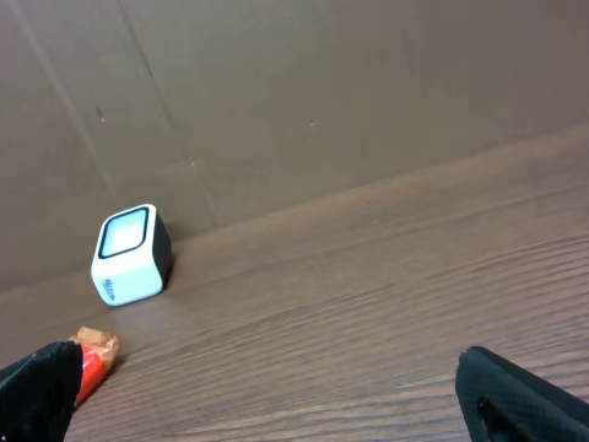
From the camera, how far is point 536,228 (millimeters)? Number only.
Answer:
416
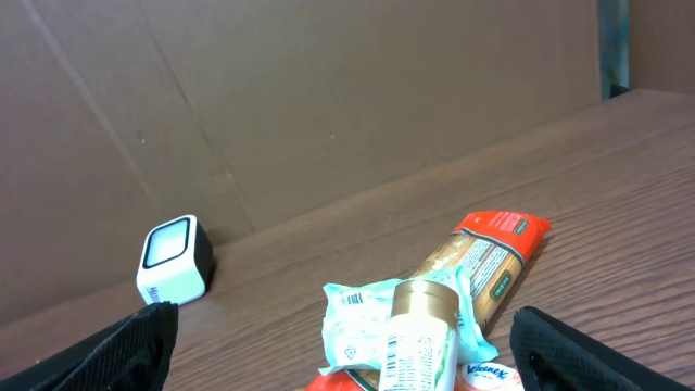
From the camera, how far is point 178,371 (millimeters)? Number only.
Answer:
389
